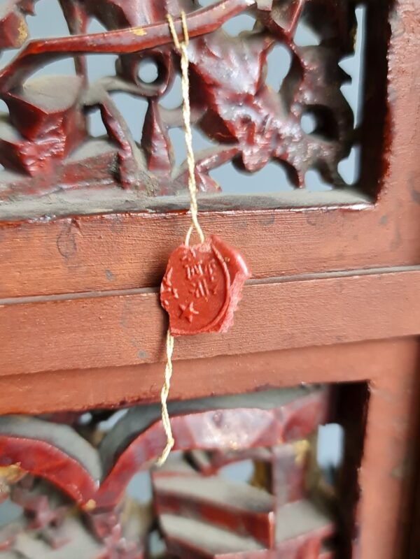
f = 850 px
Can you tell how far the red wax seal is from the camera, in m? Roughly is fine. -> I'd say 0.23m.
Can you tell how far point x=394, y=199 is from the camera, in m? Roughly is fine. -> I'd say 0.24m.
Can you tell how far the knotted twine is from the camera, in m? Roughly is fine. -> I'd say 0.22m.
